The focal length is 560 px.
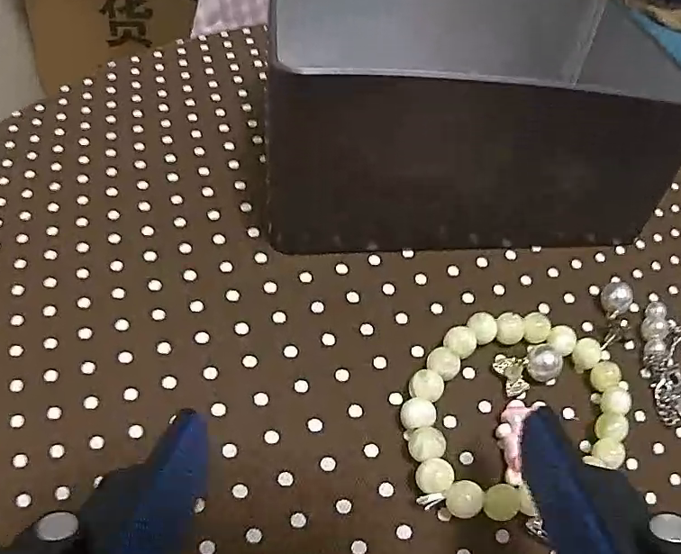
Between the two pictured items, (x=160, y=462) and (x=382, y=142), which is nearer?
(x=160, y=462)

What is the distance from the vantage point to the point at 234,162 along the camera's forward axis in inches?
8.34

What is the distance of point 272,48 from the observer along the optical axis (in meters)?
0.14

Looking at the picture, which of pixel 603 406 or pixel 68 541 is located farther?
pixel 603 406

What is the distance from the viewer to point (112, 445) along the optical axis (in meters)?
0.14

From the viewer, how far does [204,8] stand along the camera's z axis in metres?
0.67

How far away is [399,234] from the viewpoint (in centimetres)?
18.2

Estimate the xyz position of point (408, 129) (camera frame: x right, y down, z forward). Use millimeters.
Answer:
(18, -40, 147)

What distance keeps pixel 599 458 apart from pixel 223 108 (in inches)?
7.82

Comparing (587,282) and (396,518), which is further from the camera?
(587,282)

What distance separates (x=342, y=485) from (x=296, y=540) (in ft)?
0.06

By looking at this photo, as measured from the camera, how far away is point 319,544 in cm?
12.7

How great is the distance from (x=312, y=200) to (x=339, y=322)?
38 mm

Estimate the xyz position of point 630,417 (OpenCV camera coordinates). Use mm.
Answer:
(90, 44, 154)

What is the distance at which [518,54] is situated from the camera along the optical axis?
0.752ft

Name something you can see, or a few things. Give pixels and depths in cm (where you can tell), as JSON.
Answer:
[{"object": "dark box", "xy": [459, 158], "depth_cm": 15.7}, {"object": "green bead bracelet", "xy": [459, 392]}, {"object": "round brown dotted table", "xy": [9, 320], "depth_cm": 15.8}]

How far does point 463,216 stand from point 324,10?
0.339ft

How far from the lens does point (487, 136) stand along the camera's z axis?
152 millimetres
